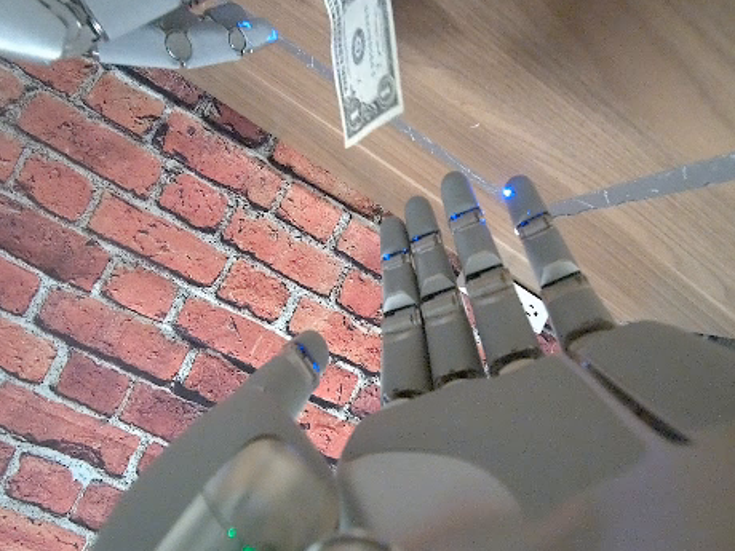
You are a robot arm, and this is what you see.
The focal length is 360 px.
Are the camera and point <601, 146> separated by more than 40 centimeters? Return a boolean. False
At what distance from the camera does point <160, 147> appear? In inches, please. 20.4 inches.
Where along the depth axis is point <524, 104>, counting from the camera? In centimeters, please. 20.3 centimeters.
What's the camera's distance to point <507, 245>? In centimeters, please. 41.0 centimeters.
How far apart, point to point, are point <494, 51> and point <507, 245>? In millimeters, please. 257 millimeters.
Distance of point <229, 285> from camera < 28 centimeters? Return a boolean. False
